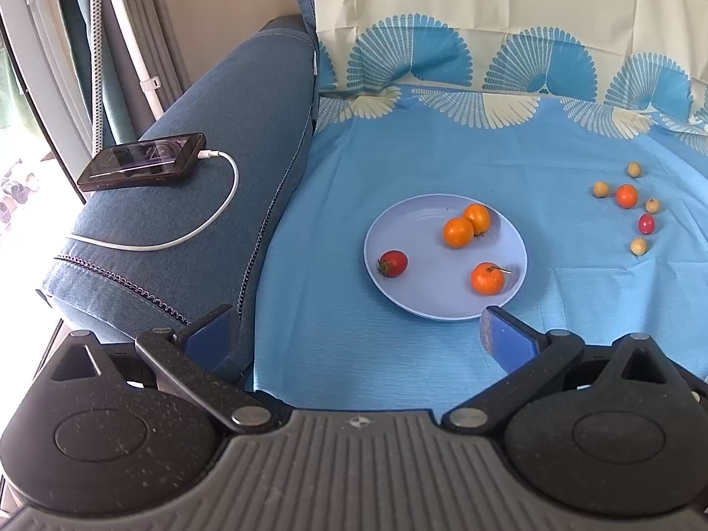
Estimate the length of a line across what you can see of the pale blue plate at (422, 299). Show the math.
Physical span: about 19.0 cm
Edge pixels: (363, 257), (527, 257)
Span in pixels = 527 - 363 = 164 px
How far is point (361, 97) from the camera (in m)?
0.706
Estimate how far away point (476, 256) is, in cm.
42.6
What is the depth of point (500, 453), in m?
0.047
